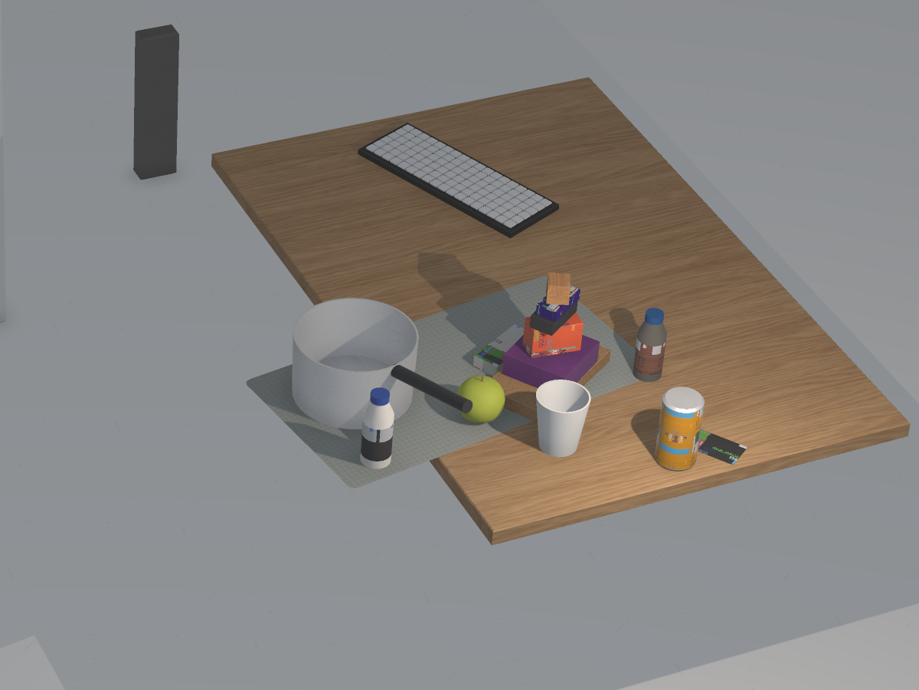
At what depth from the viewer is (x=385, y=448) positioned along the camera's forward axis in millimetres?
5165

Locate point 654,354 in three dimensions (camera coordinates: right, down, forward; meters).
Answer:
(0.316, 0.016, 5.383)

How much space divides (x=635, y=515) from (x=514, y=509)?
3.990ft

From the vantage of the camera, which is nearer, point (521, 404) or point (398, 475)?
point (521, 404)

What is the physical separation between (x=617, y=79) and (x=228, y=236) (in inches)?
43.73

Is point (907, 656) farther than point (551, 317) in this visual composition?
Yes

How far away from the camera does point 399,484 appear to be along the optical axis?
6.341 meters

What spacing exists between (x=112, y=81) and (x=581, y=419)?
252.6 centimetres

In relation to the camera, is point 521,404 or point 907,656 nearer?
point 521,404

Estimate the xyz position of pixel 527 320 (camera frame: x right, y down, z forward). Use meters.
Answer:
(0.109, -0.039, 5.326)

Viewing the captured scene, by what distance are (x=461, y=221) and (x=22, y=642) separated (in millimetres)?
1090

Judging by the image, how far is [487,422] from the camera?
5277 millimetres

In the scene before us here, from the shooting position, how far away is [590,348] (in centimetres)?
536.8

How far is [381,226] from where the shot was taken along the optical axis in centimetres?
572.3

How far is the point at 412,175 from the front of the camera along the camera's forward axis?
5.832 meters

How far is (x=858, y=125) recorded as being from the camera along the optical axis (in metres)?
7.494

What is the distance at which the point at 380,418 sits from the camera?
16.828ft
